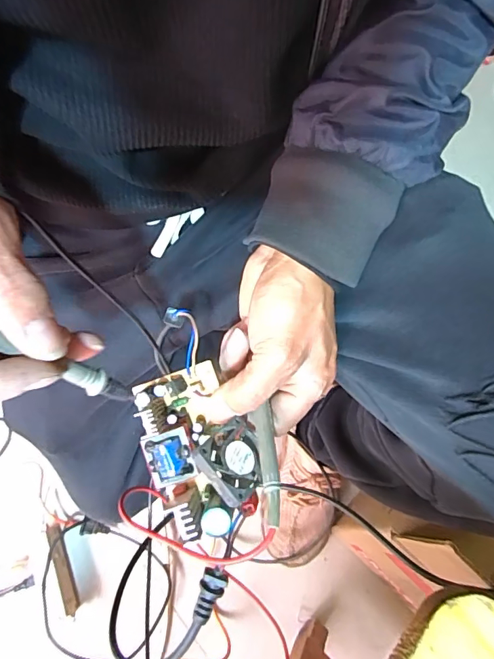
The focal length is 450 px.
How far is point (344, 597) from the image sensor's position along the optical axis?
2.211 feet

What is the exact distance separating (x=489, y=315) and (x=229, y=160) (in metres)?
0.195

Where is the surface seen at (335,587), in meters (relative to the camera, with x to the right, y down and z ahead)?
(0.129, 0.376, 0.680)

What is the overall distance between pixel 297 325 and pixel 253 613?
0.559 metres

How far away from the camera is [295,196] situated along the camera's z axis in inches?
11.39

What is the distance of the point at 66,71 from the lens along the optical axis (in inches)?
9.94

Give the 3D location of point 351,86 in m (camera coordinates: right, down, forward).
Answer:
(0.061, -0.141, 0.258)

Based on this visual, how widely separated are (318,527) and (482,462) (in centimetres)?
45.7

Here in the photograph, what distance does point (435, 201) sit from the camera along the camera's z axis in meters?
0.288

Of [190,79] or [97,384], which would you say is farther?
[190,79]

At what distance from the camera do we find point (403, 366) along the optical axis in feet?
0.914

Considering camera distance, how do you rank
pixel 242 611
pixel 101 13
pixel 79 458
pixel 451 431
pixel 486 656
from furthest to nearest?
pixel 242 611, pixel 79 458, pixel 451 431, pixel 101 13, pixel 486 656

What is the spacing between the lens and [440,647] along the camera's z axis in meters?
0.187

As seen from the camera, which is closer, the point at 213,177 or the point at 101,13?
the point at 101,13

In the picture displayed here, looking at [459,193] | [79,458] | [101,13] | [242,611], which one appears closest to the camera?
[101,13]

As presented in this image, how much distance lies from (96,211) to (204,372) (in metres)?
0.143

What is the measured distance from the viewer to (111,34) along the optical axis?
0.229m

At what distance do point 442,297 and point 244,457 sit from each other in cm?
15.1

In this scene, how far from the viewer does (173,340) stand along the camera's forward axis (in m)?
0.397

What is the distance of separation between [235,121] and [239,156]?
0.036m

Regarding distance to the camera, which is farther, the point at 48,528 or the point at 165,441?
the point at 48,528

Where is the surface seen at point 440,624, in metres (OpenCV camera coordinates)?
(0.079, 0.120, 0.191)

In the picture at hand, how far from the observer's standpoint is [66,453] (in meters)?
0.479
